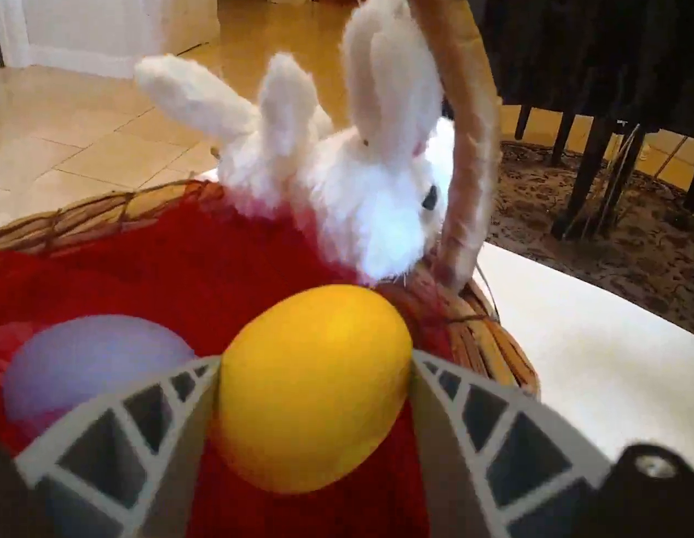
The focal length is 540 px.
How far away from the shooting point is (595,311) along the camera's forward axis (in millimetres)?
389

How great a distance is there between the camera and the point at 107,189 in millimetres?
1894

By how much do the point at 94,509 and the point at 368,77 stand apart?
122 millimetres

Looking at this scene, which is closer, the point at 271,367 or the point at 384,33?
the point at 271,367

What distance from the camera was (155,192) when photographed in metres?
0.229

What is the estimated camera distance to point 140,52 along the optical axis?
279.7cm

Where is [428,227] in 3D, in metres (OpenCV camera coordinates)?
(0.031, -0.015, 0.196)

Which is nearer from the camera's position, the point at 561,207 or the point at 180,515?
the point at 180,515

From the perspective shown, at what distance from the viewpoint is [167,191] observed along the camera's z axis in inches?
8.99

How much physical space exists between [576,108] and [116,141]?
1880 mm

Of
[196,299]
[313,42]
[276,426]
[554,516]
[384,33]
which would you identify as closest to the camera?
[554,516]

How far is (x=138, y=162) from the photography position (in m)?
2.076

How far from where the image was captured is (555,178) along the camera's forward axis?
225.8 cm

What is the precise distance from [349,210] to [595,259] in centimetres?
185.4

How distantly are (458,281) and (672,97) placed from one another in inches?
38.84

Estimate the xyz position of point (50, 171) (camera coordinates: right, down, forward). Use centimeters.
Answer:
(-116.9, -37.2, 196.6)

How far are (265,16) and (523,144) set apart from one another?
100.02 inches

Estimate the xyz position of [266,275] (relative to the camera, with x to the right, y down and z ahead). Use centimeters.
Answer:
(-3.0, 0.3, 20.7)

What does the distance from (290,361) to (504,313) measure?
0.961ft

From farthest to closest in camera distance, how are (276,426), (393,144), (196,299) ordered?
(196,299) → (393,144) → (276,426)

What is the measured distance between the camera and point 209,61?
3078 millimetres

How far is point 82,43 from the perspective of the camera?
107.35 inches

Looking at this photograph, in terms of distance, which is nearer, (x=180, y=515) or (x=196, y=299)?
(x=180, y=515)
